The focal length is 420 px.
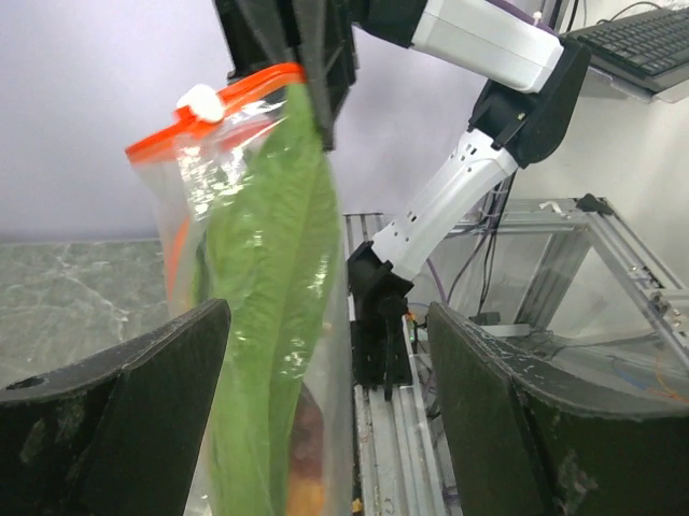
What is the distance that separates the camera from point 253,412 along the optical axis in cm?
20.7

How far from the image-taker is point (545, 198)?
990 millimetres

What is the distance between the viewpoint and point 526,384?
7.4 cm

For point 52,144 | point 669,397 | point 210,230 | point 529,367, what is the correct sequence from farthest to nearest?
point 52,144 > point 669,397 > point 210,230 > point 529,367

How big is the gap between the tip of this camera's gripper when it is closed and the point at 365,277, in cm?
38.9

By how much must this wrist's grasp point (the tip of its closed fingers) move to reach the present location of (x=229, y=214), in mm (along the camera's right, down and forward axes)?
(-50, -38, 30)

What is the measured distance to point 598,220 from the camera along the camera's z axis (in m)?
0.86

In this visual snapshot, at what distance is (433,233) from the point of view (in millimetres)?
511

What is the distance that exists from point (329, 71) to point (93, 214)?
75.3 centimetres

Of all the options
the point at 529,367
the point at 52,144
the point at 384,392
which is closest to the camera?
the point at 529,367

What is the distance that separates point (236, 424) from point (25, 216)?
844mm

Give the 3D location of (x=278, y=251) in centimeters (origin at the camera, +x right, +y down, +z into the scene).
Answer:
(-3.0, -0.5, 19.6)

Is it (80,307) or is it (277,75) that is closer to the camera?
(277,75)

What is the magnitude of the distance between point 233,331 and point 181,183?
70 mm

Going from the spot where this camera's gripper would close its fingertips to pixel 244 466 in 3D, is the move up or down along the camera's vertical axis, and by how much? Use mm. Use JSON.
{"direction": "down", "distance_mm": 87}

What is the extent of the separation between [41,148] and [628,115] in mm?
1159

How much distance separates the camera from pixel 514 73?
403 millimetres

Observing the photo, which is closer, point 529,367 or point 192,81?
point 529,367

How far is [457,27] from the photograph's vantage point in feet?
1.15

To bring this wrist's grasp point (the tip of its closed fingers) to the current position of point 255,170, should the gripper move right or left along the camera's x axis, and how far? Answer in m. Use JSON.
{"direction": "left", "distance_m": 0.038}

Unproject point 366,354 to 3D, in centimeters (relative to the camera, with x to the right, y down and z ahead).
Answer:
(3.2, 13.1, 59.1)

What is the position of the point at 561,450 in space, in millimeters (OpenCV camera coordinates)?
(24, 21, 46)

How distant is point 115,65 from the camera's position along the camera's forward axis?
2.086 ft

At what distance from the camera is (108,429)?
0.07 meters

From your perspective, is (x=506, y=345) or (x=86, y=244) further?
(x=86, y=244)

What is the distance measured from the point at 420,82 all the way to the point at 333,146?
22.27 inches

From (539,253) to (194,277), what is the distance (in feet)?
3.11
